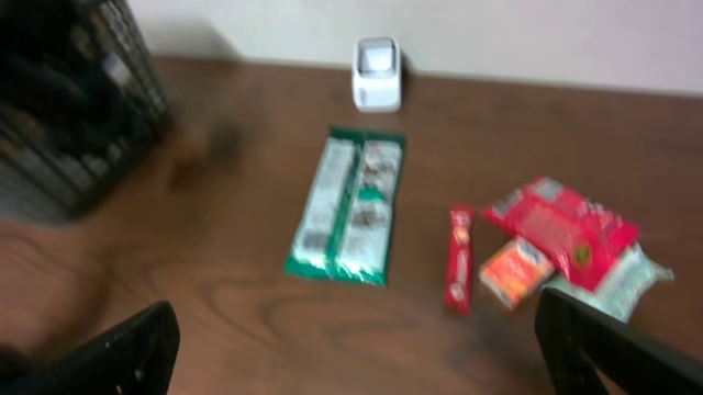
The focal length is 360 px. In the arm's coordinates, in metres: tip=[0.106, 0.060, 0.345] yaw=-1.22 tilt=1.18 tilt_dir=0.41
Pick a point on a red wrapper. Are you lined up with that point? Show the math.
Red wrapper: pixel (457, 294)
Where the gripper would land if it went straight down: below the picture
Offset right in the picture ≈ 0.088 m
Offset up in the picture ≈ 0.171 m
Picture right, in the arm's axes = (cos(yaw), sin(yaw)) = (cos(-1.22), sin(-1.22)) = (0.344, -0.939)
Picture up, in the arm's axes = (-sin(yaw), cos(yaw)) = (0.939, 0.344)
Move = offset right × picture right + offset up × picture up = 0.088 × (0.344, -0.939) + 0.171 × (0.939, 0.344) = (0.191, -0.024) m
Goal = tip + move = (0.106, 0.060) + (0.191, -0.024) = (0.297, 0.036) m
Length of the move = √(0.191² + (-0.024)²) = 0.193 m
Lined up (within 0.02 m)? 0.193 ≥ 0.02, so no
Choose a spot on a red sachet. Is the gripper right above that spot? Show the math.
Red sachet: pixel (582, 235)
Where the gripper would land if it went straight down: below the picture
Offset right in the picture ≈ 0.241 m
Offset up in the picture ≈ 0.215 m
Picture right, in the arm's axes = (cos(yaw), sin(yaw)) = (cos(-1.22), sin(-1.22)) = (0.344, -0.939)
Picture up, in the arm's axes = (-sin(yaw), cos(yaw)) = (0.939, 0.344)
Move = offset right × picture right + offset up × picture up = 0.241 × (0.344, -0.939) + 0.215 × (0.939, 0.344) = (0.285, -0.152) m
Goal = tip + move = (0.106, 0.060) + (0.285, -0.152) = (0.391, -0.092) m
Length of the move = √(0.285² + (-0.152)²) = 0.323 m
Lined up (within 0.02 m)? 0.323 ≥ 0.02, so no
